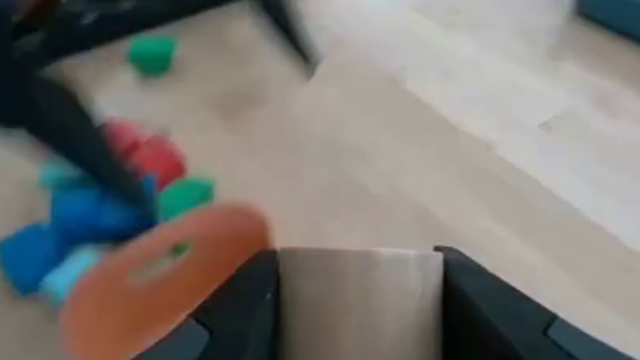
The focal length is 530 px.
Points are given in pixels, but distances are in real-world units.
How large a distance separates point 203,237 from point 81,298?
6.2 centimetres

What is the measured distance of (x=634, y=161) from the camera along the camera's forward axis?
0.366 metres

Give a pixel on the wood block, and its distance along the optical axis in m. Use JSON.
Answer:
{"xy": [359, 347], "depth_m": 0.081}

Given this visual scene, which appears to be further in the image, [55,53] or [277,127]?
[55,53]

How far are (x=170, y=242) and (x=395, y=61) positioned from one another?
0.278m

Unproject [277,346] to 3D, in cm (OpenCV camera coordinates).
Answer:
(-0.7, 2.8, 8.9)

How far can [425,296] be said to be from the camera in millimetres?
86

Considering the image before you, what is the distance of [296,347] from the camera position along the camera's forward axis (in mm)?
85

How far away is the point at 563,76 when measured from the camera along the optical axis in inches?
17.27

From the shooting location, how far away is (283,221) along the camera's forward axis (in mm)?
332

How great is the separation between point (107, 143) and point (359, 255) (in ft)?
0.294

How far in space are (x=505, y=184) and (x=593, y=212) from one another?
0.176ft

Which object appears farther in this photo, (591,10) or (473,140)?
(591,10)

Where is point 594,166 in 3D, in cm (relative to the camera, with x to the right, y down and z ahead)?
(18.4, -0.9, 36.3)

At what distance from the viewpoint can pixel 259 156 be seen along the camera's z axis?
37.3 centimetres

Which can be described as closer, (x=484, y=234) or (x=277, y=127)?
(x=484, y=234)

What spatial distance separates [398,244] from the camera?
0.318 meters

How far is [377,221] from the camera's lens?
331 millimetres
